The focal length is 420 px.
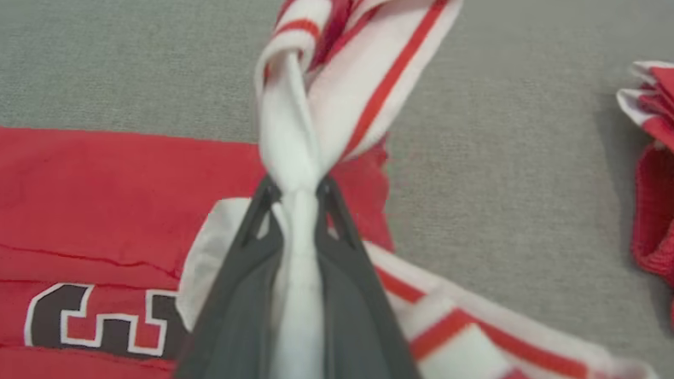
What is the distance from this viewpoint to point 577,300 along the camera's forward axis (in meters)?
0.218

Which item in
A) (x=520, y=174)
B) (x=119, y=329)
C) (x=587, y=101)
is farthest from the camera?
(x=587, y=101)

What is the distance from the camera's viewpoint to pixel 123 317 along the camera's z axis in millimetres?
189

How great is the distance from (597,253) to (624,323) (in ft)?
0.117

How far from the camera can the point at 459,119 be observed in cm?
25.7

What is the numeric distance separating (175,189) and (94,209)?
4.2 centimetres

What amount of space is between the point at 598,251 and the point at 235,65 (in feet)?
0.768

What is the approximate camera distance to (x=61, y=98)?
0.792 ft

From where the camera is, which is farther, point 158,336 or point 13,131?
point 13,131

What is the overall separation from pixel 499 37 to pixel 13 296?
1.080 feet

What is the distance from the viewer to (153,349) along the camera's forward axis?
0.187 m

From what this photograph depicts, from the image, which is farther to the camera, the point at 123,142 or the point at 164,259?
the point at 123,142

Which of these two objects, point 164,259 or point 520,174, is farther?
point 520,174

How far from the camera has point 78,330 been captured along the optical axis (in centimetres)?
18.6

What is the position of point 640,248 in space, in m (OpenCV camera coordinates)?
(0.154, 0.030, 0.225)

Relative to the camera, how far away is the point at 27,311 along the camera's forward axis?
0.609 ft

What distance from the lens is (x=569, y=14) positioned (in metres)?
0.314

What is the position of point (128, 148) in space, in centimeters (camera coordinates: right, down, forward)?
(-11.5, -2.2, 21.8)

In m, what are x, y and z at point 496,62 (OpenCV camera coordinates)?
(0.106, -0.085, 0.282)

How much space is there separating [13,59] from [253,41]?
6.41 inches

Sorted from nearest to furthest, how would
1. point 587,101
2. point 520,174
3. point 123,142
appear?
point 123,142 → point 520,174 → point 587,101

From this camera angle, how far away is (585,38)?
0.302 meters

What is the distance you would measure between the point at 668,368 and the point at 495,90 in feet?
0.556
